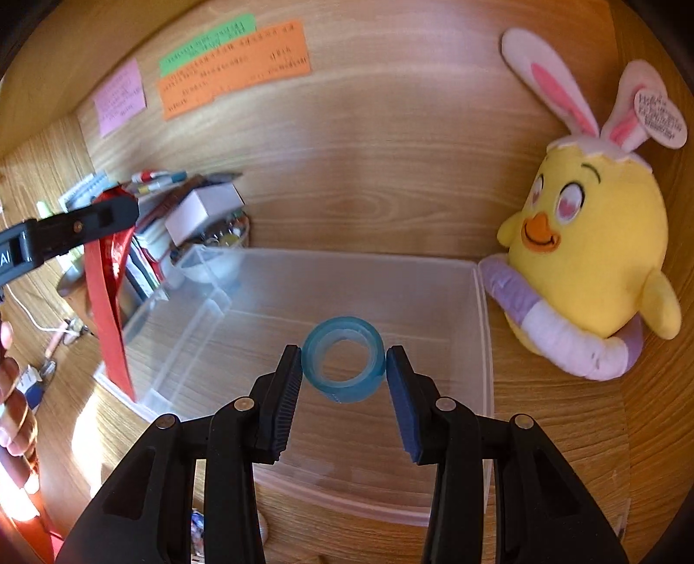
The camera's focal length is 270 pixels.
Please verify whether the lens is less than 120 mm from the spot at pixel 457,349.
No.
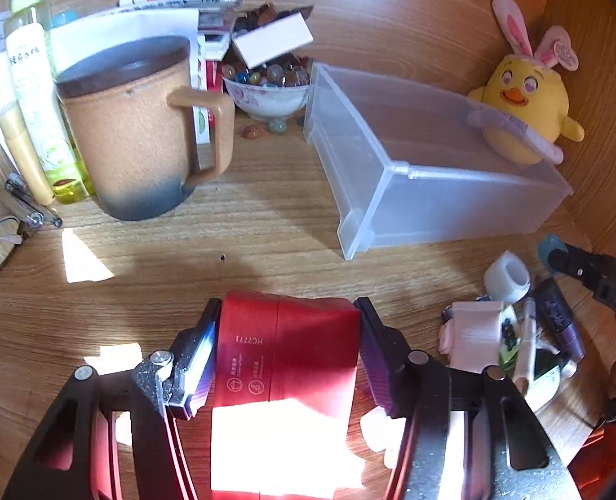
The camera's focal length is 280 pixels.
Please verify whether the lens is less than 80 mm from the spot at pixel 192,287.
No.
